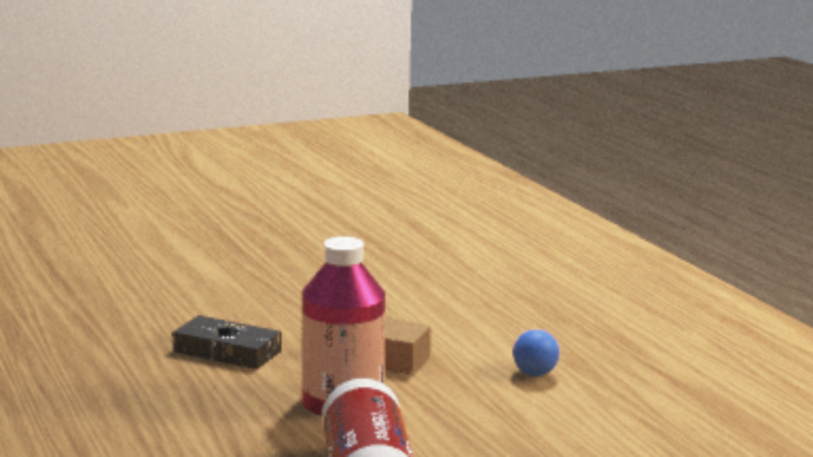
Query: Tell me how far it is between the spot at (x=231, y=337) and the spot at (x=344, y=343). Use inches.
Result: 6
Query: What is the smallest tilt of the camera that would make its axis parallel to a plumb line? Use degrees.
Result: 72
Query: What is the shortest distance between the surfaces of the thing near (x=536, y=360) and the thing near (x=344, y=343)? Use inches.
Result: 5
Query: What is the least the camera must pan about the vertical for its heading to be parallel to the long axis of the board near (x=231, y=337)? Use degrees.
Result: 67
